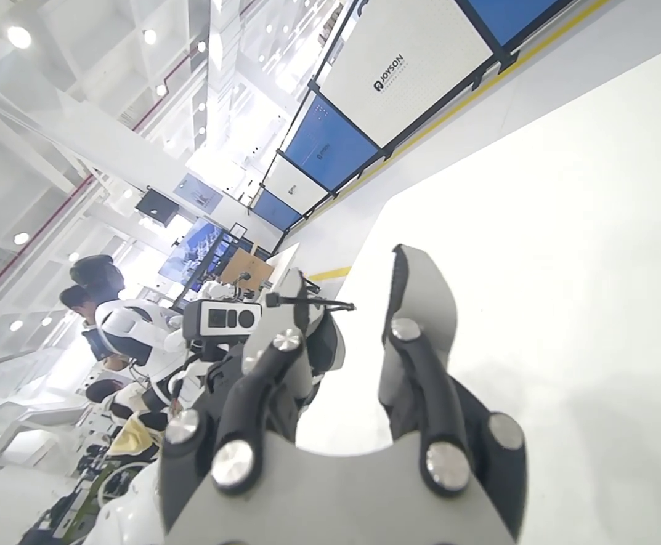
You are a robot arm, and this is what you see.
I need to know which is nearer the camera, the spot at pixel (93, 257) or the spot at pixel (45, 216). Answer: The spot at pixel (93, 257)
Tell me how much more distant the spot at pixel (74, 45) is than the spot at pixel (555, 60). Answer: Approx. 2.42 m
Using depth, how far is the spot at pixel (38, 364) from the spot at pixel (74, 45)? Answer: Approx. 4.72 m
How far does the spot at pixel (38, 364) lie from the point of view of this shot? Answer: Approx. 4.76 m
